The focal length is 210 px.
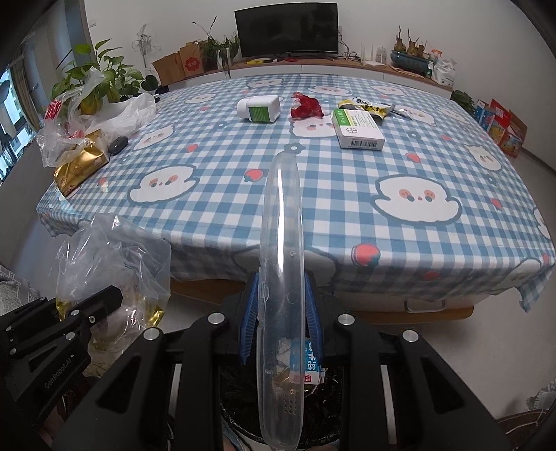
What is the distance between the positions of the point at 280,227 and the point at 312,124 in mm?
249

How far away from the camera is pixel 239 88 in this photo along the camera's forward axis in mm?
487

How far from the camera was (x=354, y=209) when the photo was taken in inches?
8.22

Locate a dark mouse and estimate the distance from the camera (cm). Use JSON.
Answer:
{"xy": [117, 144], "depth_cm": 35.0}

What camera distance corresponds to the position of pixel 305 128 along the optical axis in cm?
31.1

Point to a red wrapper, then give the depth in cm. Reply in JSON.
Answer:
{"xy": [308, 106], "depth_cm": 32.3}

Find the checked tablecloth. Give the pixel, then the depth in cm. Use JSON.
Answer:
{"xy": [313, 194], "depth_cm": 22.4}

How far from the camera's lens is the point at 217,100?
1.443 feet

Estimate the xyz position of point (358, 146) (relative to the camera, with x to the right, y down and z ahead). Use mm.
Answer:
(101, -108, 264)

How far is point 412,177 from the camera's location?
23.2 centimetres

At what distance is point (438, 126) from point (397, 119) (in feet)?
0.34

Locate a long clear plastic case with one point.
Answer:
[281,264]

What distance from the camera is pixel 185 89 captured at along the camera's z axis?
1.929ft

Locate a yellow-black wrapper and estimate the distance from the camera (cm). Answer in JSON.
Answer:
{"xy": [368, 106], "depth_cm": 31.8}

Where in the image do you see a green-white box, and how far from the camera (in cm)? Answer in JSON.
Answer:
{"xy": [358, 130], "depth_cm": 26.0}

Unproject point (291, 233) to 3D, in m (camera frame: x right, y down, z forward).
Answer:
(0.005, 0.005, 0.138)

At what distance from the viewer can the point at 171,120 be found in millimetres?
411

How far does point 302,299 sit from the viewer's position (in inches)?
4.68

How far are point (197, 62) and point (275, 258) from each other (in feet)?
5.72

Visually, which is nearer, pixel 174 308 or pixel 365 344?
pixel 365 344

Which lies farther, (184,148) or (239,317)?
(184,148)

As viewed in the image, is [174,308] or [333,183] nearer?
[333,183]

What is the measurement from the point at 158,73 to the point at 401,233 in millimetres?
1930
